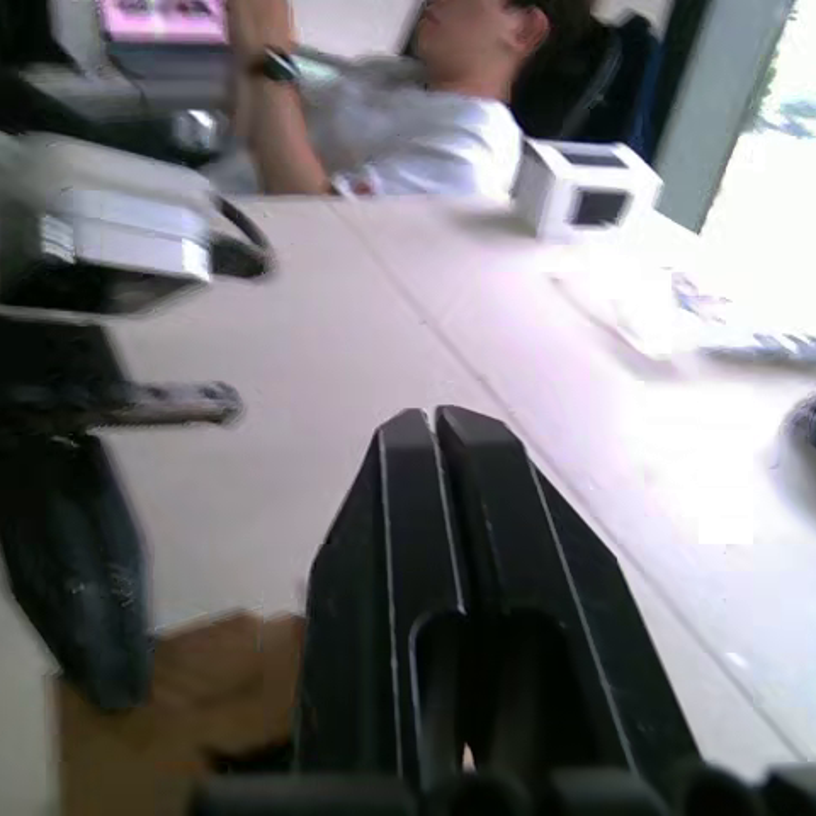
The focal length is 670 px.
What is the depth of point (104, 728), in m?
0.142
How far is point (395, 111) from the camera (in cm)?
85.1
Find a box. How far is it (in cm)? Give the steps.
Position in the image: (578, 191)
Edge pixels: (514, 189), (656, 197)
Span in pixels = sqrt((656 - 514)^2 + (197 - 189)^2) = 142 px
Physical span: about 13.3 cm
Distance = focal length * physical span / span in pixels = 670 * 13.3 / 142 = 62.8 cm
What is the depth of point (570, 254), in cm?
61.4
